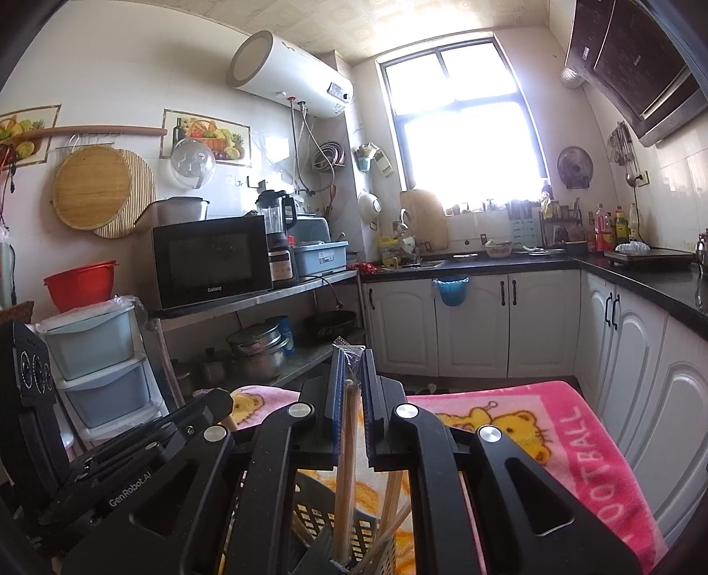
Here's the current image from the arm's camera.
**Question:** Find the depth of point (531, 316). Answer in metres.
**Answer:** 1.150 metres.

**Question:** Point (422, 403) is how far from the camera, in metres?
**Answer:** 0.507 metres.

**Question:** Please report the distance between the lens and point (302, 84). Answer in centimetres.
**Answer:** 127.8 centimetres.

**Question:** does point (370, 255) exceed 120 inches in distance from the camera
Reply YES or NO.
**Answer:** NO.

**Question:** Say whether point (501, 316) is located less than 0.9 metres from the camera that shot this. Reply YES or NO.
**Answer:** NO.

